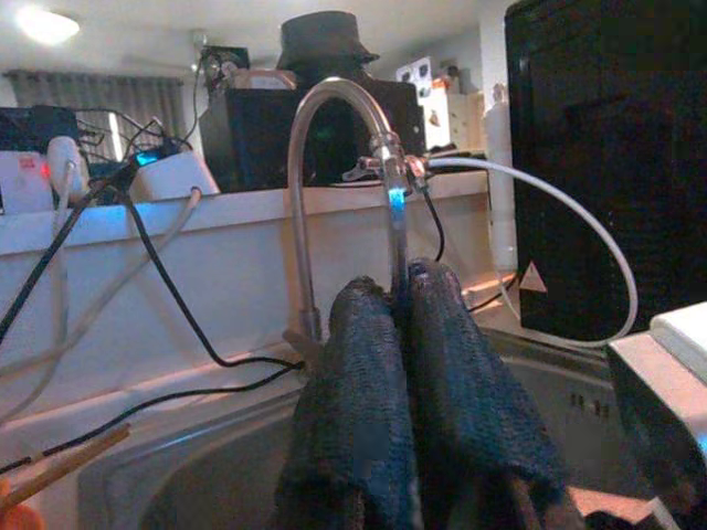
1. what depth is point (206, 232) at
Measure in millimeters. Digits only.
497
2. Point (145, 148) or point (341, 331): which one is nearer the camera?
point (341, 331)
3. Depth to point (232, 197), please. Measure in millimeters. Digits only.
496
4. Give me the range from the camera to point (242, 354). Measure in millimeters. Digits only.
537
